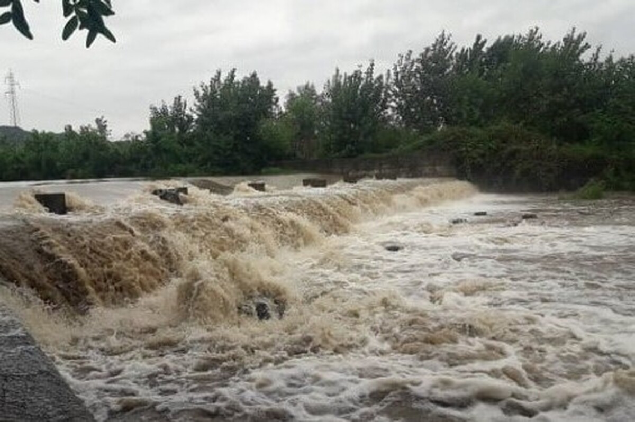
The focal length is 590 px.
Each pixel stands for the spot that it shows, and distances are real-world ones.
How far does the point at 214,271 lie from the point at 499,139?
68.7 feet

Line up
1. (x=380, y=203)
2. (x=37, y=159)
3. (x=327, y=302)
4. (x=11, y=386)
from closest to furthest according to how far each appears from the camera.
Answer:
(x=11, y=386), (x=327, y=302), (x=380, y=203), (x=37, y=159)

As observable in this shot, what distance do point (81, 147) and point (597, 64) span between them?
80.1 feet

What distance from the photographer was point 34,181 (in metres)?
22.5

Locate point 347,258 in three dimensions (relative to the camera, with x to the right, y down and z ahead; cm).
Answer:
(43, 68, 834)

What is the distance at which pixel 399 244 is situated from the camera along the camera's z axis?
9.38 meters

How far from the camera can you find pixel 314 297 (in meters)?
5.96

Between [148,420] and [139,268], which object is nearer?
[148,420]

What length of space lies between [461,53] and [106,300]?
33632 mm

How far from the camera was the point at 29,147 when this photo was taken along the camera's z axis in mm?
26766

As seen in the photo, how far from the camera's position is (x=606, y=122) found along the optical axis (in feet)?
77.6

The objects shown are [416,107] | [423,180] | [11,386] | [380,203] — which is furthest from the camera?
[416,107]

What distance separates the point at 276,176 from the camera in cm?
2342

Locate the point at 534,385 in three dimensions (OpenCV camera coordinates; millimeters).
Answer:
(1317, 1060, 3549)

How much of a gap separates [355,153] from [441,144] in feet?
13.9

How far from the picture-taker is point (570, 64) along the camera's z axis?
2702 centimetres

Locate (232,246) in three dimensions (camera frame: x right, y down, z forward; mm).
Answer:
(-1150, 474, 7879)

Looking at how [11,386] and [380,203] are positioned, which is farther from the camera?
[380,203]

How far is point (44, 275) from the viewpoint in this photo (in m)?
5.09

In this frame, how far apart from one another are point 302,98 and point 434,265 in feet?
88.2

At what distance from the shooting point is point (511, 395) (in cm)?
341

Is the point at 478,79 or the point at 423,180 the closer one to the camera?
the point at 423,180

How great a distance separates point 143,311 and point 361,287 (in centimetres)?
230
